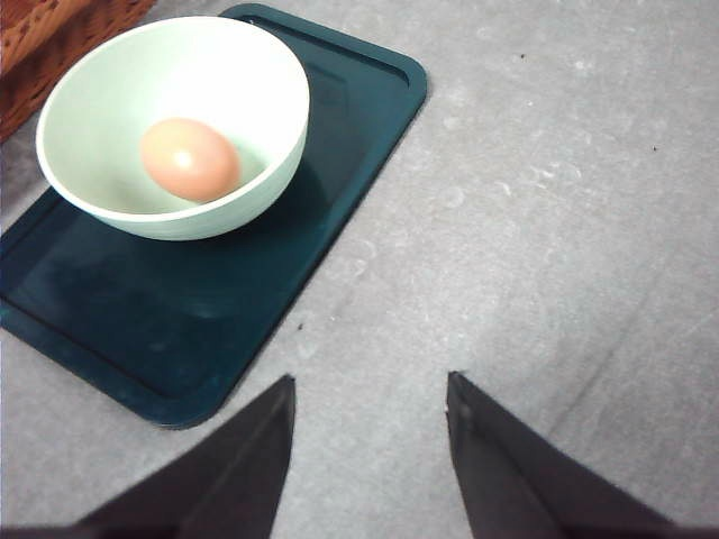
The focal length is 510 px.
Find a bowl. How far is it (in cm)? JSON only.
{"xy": [220, 72], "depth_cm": 29.6}
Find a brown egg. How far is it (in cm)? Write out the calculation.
Location: (188, 157)
Endpoints: (174, 194), (208, 126)
Size in the image = √((208 - 174)² + (194 - 126)²) = 76 px
Real size ≈ 4.1 cm
Distance from the camera = focal length · real size / size in the image = 510 · 4.1 / 76 = 27.5 cm
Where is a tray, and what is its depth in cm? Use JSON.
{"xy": [161, 322], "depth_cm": 26.4}
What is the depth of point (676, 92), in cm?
33.0
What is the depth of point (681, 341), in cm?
25.7
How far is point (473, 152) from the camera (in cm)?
31.3
